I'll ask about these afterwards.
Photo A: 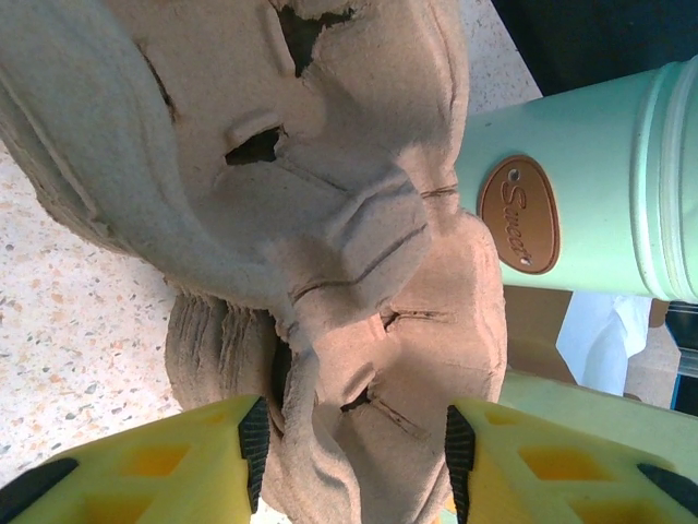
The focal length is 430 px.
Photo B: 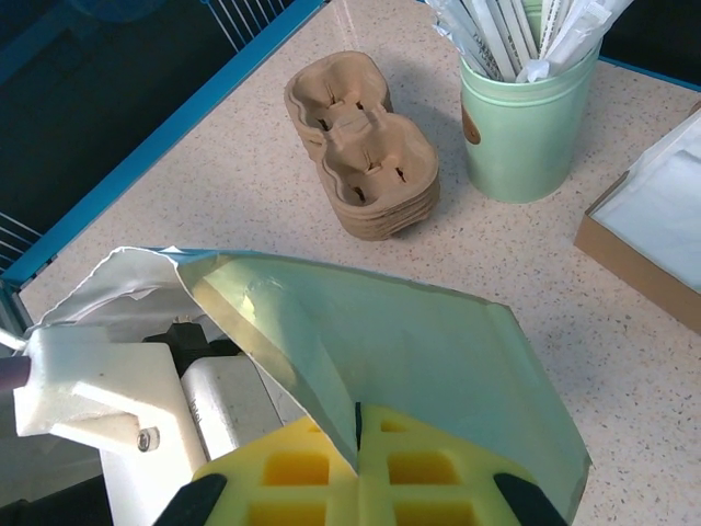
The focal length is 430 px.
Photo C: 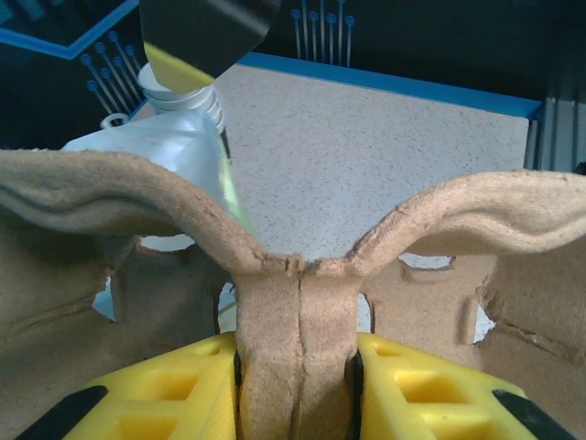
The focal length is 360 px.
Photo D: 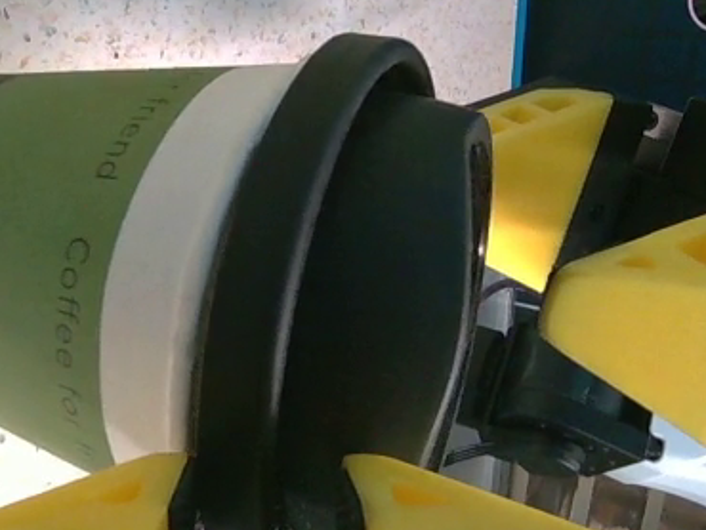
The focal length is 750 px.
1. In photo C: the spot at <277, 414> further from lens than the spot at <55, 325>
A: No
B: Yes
A: No
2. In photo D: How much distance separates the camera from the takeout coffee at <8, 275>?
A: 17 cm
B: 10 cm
B: 10 cm
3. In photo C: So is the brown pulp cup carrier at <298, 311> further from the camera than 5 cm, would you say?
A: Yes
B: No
A: Yes
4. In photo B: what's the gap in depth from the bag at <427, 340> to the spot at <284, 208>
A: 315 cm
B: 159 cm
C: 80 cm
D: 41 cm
D: 41 cm
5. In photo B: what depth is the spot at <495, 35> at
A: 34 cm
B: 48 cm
A: 34 cm
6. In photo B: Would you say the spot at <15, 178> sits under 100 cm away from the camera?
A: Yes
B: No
A: Yes
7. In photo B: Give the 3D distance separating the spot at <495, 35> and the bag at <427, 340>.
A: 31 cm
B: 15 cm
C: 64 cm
A: 31 cm
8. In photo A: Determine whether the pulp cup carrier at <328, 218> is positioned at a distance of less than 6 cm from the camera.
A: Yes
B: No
B: No
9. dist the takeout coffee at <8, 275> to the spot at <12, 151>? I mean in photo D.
2 cm.
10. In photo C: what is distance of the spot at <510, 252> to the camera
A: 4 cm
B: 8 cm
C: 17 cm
B: 8 cm
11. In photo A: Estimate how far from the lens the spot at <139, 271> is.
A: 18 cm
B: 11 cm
A: 18 cm
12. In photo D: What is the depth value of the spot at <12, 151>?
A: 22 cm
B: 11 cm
B: 11 cm
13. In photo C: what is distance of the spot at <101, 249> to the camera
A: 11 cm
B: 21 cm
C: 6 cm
A: 11 cm
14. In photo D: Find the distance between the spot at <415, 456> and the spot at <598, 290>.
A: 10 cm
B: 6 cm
B: 6 cm
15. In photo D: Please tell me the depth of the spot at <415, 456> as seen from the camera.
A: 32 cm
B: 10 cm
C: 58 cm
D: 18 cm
B: 10 cm
